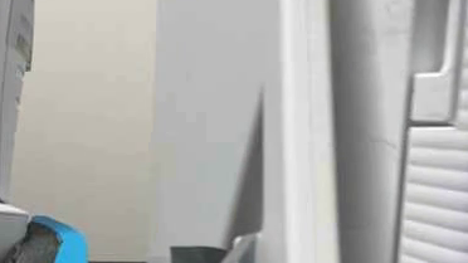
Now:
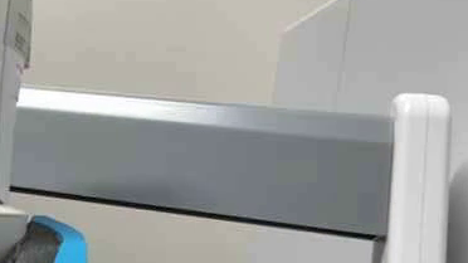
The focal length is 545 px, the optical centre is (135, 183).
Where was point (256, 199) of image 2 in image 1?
out of view
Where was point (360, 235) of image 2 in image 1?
out of view
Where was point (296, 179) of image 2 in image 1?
out of view
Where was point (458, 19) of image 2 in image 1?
out of view
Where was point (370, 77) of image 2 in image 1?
out of view
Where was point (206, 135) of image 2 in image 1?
out of view
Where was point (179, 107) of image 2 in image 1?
out of view
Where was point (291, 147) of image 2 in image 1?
out of view
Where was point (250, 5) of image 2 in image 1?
out of view
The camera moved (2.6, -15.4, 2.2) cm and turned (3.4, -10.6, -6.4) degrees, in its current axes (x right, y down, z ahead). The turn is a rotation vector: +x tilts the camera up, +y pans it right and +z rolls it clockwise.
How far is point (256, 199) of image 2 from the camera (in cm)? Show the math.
Match in image 1: out of view, so can't triangulate
Estimated depth ≈ 22.7 cm
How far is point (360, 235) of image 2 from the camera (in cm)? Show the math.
Match in image 1: out of view, so can't triangulate
Estimated depth ≈ 22.1 cm
